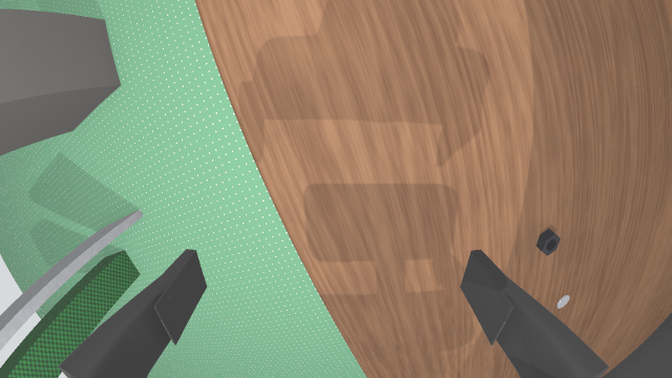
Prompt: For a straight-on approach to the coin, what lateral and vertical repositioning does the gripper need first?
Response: 26.3 centimeters right, 13.2 centimeters down

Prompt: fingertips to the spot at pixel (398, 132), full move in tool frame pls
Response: 3.9 centimeters right, 4.1 centimeters up, 8.0 centimeters forward

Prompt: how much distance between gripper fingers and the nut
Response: 19.1 centimeters

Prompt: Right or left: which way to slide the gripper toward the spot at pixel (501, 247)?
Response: Right

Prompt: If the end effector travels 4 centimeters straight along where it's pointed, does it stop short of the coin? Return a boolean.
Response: True

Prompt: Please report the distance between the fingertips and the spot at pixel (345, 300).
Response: 12.2 centimeters

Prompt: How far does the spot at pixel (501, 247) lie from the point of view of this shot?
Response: 18.6 centimeters

